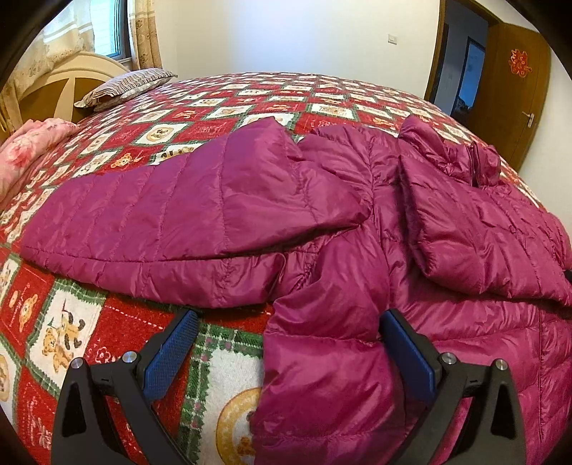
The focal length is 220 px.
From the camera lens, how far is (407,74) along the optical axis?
1.35 m

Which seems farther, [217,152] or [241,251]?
[217,152]

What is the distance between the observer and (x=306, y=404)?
66mm

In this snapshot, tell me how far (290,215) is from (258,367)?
0.08m

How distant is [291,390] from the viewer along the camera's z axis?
0.07 m

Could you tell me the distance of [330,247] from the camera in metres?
0.11

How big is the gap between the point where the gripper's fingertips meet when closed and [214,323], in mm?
46

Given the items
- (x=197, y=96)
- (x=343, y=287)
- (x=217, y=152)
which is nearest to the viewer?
(x=343, y=287)

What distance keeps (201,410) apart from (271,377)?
42 mm

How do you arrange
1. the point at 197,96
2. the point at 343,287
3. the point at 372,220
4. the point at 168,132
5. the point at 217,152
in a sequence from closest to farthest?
the point at 343,287 → the point at 372,220 → the point at 217,152 → the point at 168,132 → the point at 197,96

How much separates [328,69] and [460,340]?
2.13 meters

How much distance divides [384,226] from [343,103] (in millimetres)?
410

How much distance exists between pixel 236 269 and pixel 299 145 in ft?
0.47

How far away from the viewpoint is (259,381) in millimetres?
87

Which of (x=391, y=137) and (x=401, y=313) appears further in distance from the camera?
(x=391, y=137)

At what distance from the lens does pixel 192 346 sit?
9.5 centimetres

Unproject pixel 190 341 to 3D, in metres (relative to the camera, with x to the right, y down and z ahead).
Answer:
(-0.048, 0.046, 0.092)

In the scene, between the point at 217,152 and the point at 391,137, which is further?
the point at 391,137

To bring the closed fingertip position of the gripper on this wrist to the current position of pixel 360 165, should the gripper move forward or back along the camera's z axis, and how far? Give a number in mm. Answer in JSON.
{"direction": "forward", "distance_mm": 39}

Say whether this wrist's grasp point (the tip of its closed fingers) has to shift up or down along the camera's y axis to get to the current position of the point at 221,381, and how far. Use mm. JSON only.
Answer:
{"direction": "down", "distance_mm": 28}

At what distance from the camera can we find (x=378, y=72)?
140.7cm

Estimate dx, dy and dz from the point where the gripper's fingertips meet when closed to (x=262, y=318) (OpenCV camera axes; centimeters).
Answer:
(-1.3, 0.2, -2.3)

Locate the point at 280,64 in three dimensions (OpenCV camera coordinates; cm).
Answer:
(-6.9, -158.7, 143.6)

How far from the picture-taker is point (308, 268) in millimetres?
108

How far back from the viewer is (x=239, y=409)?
3.03 inches

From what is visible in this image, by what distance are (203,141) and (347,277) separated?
0.27m

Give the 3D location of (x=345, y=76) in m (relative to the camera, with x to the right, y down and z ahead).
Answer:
(0.513, -1.519, 1.480)
